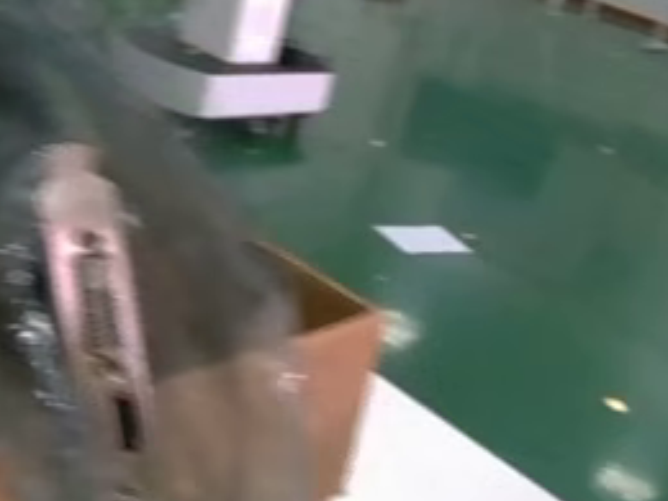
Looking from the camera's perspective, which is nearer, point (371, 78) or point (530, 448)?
point (530, 448)

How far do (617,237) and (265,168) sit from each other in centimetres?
119.6

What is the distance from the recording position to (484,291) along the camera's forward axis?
8.944ft

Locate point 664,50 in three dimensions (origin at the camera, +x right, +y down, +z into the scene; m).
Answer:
(2.195, -1.334, 6.575)

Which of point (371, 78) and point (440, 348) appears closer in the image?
point (440, 348)

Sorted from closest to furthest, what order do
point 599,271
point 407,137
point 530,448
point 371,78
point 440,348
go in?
point 530,448
point 440,348
point 599,271
point 407,137
point 371,78

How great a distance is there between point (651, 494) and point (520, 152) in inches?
84.68

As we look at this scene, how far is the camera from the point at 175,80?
313.7 centimetres

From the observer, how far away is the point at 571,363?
8.095ft

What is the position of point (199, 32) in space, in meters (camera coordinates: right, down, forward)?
(-0.441, -0.719, 3.298)

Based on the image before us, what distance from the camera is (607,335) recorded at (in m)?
2.672

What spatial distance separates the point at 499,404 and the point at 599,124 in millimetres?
2763

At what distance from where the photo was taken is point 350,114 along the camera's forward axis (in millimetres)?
3977

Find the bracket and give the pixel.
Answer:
(104, 355)

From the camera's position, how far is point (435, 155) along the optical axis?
3731 millimetres

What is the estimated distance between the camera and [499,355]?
2423 millimetres

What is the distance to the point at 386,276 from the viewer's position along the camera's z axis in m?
2.700

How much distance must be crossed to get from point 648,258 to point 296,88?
1.302 metres
